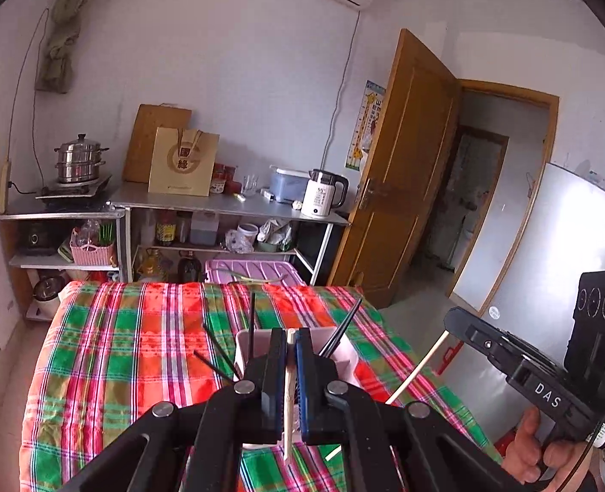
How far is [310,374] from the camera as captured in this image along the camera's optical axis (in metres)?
0.08

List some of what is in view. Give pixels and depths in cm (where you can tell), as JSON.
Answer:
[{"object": "plaid-covered table", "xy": [124, 353], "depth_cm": 33.7}, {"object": "pale wooden chopstick", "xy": [289, 400]}, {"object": "pink utensil basket", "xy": [348, 359], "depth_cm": 32.2}, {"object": "open wooden door", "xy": [402, 173], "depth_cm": 149.4}, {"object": "metal shelf", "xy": [226, 208], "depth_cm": 115.7}, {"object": "purple bin", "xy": [253, 272], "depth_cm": 146.2}]

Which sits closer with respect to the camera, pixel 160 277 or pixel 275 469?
pixel 275 469

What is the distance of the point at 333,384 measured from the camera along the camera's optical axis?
0.08 m

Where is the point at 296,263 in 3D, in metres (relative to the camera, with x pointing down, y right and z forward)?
(0.113, -0.039, 1.714)

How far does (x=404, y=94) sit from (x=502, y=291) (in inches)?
44.58

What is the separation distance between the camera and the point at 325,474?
0.25m

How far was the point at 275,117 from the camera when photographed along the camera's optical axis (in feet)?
4.78

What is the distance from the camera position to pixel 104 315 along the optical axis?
1.279 feet

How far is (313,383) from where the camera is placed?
78mm

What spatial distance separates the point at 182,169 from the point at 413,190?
1401 millimetres

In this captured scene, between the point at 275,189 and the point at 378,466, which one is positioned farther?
the point at 275,189

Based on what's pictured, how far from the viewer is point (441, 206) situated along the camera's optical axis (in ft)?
10.73

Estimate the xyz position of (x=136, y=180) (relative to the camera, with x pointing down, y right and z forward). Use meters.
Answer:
(-0.379, -0.905, 1.210)

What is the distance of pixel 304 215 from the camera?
1.31 meters

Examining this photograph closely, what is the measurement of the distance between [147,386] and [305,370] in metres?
0.36

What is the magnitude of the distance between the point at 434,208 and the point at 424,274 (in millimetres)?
898

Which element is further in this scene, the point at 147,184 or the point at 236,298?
the point at 147,184
